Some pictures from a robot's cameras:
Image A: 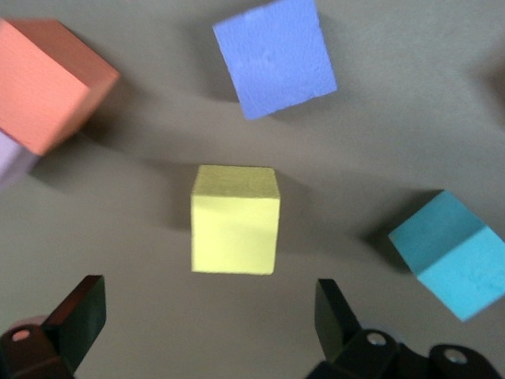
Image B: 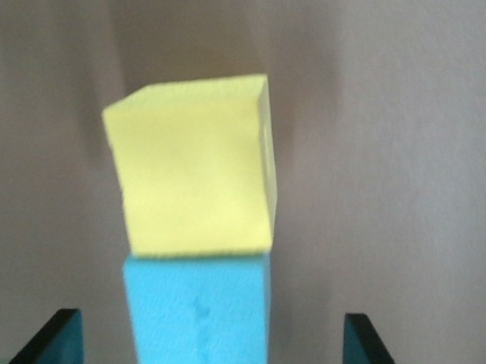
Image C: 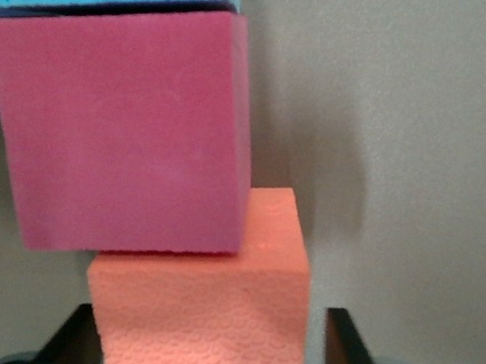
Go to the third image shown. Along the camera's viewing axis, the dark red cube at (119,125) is 104 mm out.
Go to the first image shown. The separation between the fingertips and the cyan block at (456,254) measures 192 mm.
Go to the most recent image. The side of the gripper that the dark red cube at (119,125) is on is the left.
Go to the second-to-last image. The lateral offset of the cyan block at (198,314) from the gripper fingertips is 8 mm left.
